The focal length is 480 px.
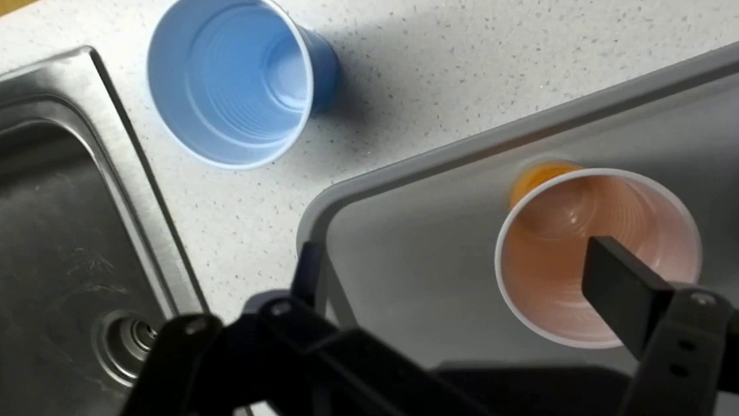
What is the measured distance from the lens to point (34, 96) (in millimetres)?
395

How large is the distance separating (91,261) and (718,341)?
0.646 meters

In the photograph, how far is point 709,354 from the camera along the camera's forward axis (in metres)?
0.087

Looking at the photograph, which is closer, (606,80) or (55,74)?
(606,80)

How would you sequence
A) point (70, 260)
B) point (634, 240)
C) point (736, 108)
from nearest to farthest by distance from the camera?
point (634, 240)
point (736, 108)
point (70, 260)

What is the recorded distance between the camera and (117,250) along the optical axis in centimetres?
57.8

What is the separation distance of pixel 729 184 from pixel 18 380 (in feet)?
2.772

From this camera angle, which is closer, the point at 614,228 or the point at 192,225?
the point at 614,228

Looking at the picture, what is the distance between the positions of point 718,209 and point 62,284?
2.272ft

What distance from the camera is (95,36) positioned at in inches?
14.60

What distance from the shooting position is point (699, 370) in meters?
0.083

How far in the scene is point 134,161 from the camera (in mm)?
396

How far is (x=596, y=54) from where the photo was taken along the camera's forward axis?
12.44 inches

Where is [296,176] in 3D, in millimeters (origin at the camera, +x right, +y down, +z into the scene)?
(-57, -25, 376)

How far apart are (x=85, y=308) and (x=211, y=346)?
62.1 cm

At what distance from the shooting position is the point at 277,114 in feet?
1.115

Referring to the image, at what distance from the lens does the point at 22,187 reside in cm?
57.0

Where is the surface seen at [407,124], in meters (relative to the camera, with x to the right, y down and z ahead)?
(0.028, -0.061, 0.350)

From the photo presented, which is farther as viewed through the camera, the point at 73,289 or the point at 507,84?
the point at 73,289

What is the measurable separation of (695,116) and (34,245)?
697 millimetres

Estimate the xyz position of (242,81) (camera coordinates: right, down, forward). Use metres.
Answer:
(-0.086, -0.086, 0.324)

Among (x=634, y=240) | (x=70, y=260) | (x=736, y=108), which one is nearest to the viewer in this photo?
(x=634, y=240)

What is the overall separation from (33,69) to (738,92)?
0.512 metres
